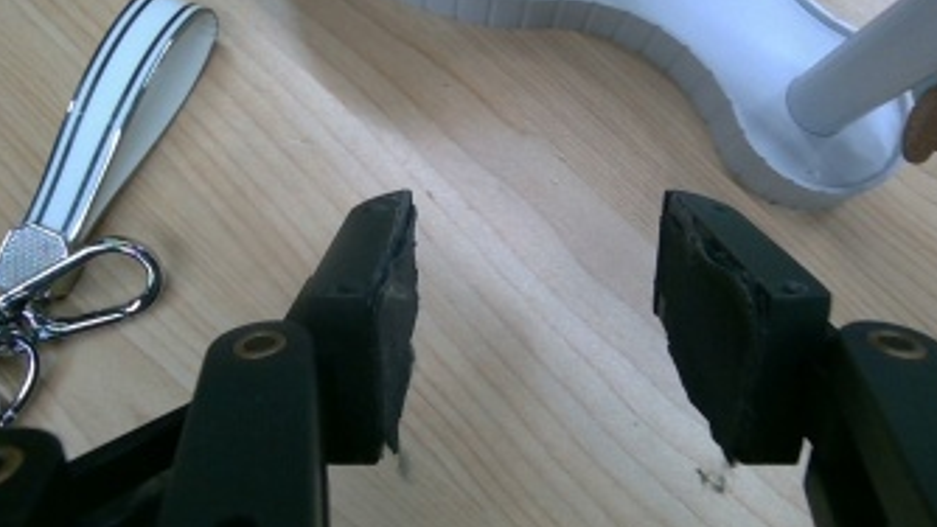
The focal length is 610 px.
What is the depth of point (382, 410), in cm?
7.5
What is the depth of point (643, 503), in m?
0.161
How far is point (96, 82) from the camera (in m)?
0.156
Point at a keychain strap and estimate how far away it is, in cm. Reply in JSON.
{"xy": [147, 65], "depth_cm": 15.7}
